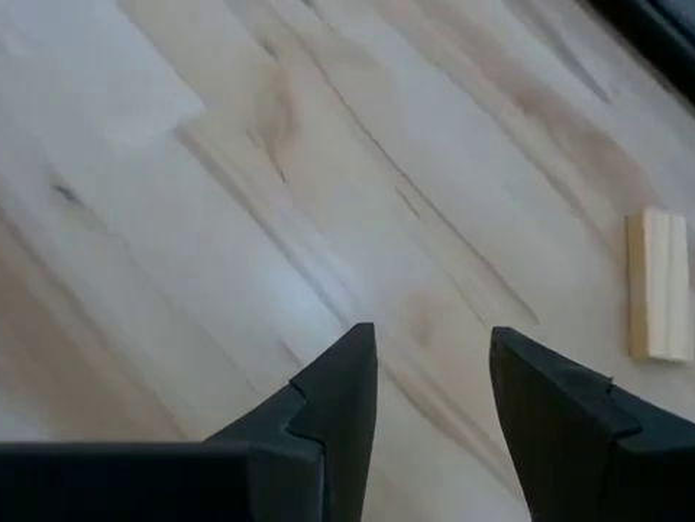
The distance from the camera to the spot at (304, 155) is 23.1 cm.
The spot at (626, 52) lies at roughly 26.9 cm from the camera.
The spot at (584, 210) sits 23.5 cm from the camera.
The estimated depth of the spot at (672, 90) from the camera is 26.3 cm.
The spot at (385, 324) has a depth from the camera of 21.0 cm.
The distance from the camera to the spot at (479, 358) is 20.9 cm.
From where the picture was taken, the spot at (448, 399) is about 20.2 cm away.
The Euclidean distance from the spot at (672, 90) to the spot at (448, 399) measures 23.0 cm.
